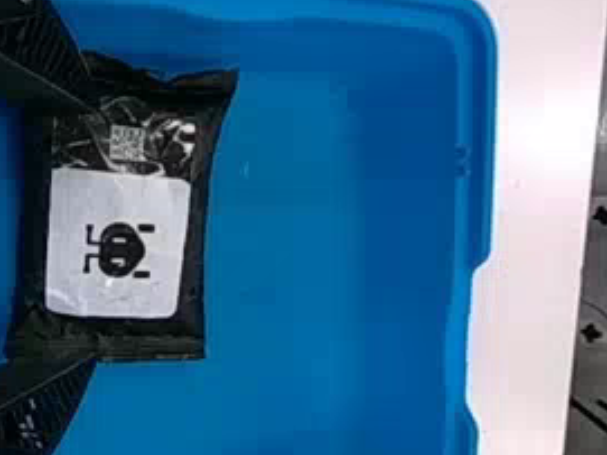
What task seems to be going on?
A gripper seems to be picking up a packet from a bin or placing it there.
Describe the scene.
A black packet with a white label sits at the left of a blue plastic bin, between two dark gripper fingers. The rest of the bin in view looks empty. A pale surface runs alongside the bin on the right.
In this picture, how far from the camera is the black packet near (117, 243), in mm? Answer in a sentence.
The range from the camera to the black packet near (117, 243) is 197 millimetres.
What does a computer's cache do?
It keeps frequently used data close at hand so it can be reached faster.
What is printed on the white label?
It has a black symbol with a rounded body and short bars and lines around it, like a sideways robot or bug.
